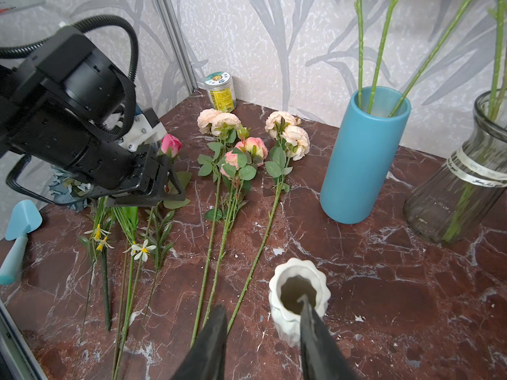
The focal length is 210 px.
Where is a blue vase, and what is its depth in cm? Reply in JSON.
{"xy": [369, 135], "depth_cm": 26.9}
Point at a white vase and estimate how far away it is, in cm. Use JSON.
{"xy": [287, 319], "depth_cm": 17.7}
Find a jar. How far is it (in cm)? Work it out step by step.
Location: (219, 81)
Opposite edges: (208, 94), (234, 90)
Span in pixels = √((234 − 208)² + (94 − 90)²) = 26 px
Actual span ≈ 7.7 cm
Depth = focal length × actual span / span in pixels = 210 × 7.7 / 26 = 62.2 cm
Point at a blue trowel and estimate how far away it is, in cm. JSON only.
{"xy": [25, 220], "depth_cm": 48.3}
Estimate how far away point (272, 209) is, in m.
0.446
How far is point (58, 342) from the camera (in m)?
0.345
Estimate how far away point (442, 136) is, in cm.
48.4
